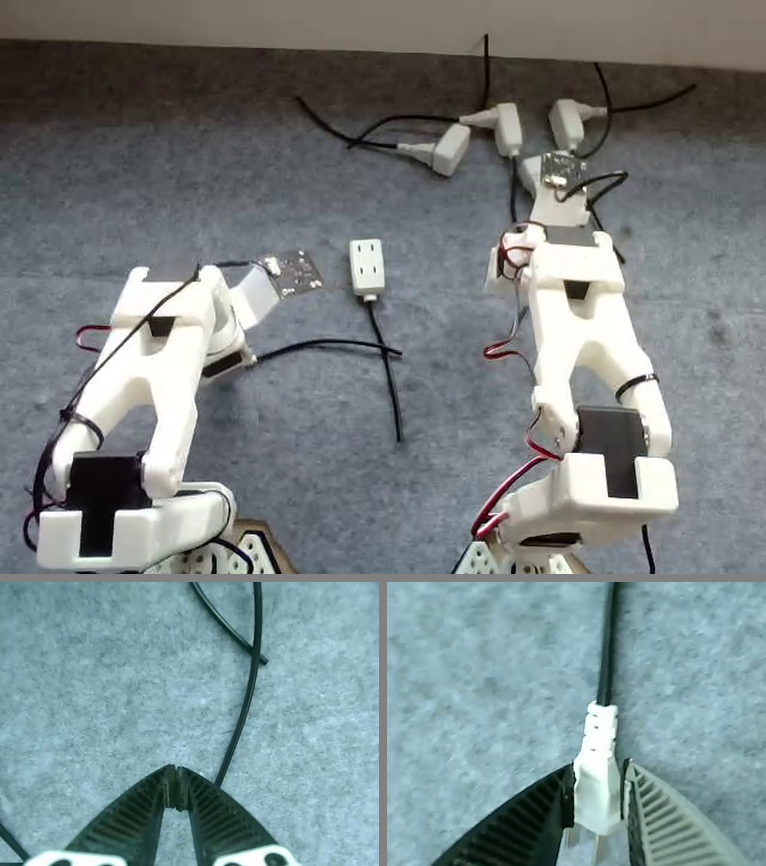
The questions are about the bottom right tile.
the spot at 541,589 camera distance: 10.8 cm
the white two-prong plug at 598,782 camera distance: 12.4 cm
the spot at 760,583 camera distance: 10.3 cm
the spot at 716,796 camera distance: 13.4 cm
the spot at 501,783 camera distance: 13.8 cm
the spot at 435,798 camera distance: 14.2 cm
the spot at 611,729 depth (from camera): 12.0 cm
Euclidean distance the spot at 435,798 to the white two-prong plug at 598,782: 6.0 cm
